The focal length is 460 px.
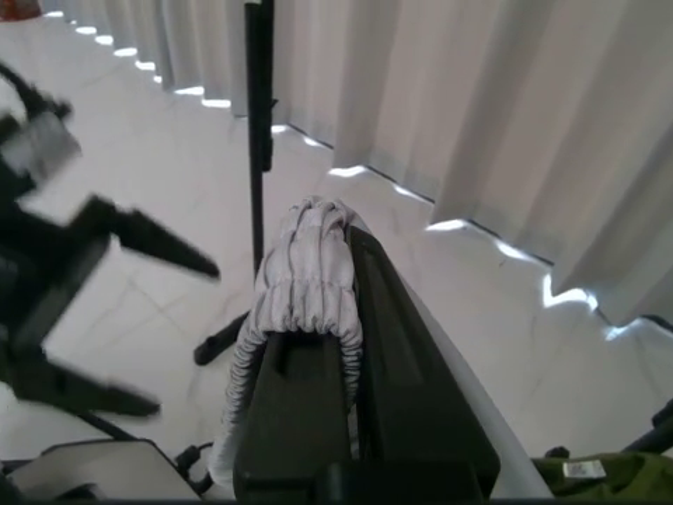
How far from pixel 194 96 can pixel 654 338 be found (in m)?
1.86

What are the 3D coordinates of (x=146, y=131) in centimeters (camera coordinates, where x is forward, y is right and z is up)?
(173.6, -75.7, 48.3)

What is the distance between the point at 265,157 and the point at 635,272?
94.7 centimetres

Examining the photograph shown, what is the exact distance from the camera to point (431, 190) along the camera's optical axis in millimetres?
1501

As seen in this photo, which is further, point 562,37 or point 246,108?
point 246,108

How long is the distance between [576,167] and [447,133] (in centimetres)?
35.5

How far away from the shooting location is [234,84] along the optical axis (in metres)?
1.77

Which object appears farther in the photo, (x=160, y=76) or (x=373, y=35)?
(x=160, y=76)

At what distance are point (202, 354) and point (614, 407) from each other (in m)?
0.97

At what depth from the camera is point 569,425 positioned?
1.06 metres

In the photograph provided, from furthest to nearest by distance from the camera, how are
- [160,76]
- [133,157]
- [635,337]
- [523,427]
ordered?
[160,76] → [133,157] → [635,337] → [523,427]

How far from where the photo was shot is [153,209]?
4.677 ft

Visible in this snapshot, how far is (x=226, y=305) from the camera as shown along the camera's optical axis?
1.20 meters

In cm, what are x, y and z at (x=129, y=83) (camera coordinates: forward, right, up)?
(198.0, -94.5, 77.3)

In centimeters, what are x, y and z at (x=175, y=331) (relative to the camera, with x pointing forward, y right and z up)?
(111.7, -40.9, -20.1)

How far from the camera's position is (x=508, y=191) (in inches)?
52.79

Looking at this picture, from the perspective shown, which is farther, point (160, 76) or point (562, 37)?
point (160, 76)

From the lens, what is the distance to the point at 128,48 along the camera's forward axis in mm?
2141

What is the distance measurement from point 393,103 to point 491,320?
718 mm

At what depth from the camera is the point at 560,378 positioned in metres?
1.14

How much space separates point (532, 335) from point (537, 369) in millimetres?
100

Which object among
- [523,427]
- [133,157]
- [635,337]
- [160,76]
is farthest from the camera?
[160,76]

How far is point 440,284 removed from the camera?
1.32m
